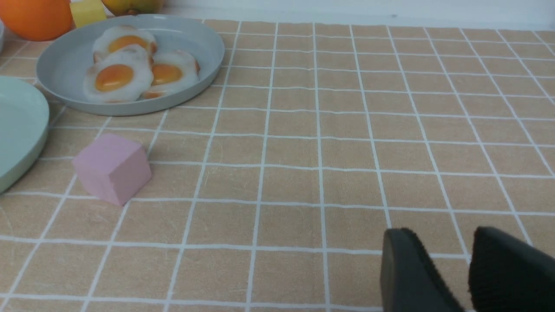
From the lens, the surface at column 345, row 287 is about 0.25 m away.
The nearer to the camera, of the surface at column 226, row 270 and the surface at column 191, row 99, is the surface at column 226, row 270.
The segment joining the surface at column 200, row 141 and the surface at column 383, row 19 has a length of 0.33 m.
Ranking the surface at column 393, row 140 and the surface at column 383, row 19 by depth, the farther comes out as the surface at column 383, row 19.
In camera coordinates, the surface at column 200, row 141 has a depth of 0.35 m.
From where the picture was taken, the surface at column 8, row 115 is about 0.36 m away.
